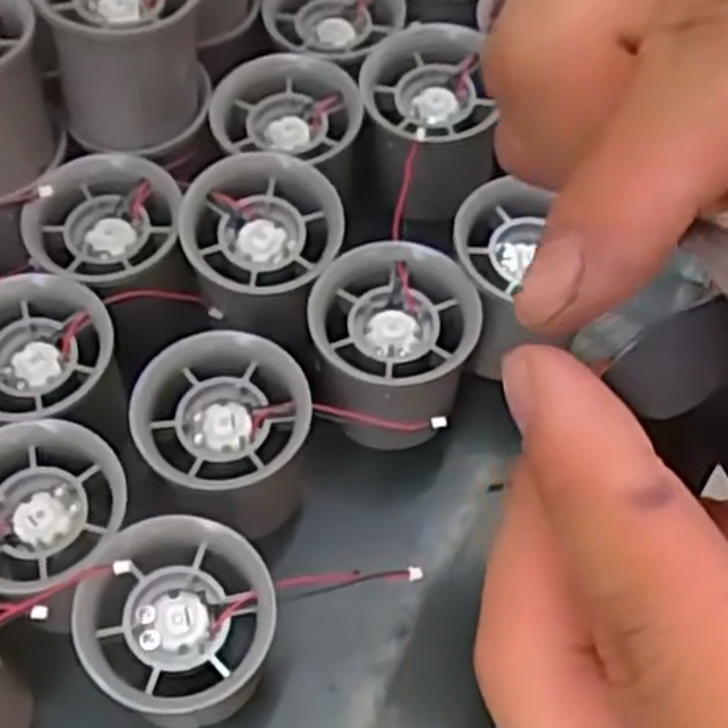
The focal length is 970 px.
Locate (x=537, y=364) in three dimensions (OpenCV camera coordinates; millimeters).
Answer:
(23, 1, 130)

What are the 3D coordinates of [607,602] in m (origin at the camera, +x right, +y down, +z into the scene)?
(0.028, 0.028, 0.114)

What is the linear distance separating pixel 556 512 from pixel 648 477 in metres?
0.012

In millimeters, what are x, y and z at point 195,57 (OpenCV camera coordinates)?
(-67, -117, 389)

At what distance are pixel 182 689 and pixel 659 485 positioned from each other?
0.197 metres

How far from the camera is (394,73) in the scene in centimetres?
39.3

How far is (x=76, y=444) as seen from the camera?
30.2cm

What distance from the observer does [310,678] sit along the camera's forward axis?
31.2 cm

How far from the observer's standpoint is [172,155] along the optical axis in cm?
36.4

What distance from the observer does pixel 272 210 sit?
1.170 ft

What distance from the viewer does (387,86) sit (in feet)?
1.271

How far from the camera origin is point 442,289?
0.340 metres

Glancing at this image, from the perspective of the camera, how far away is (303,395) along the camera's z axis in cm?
30.8

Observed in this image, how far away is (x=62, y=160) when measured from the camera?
35.5 centimetres
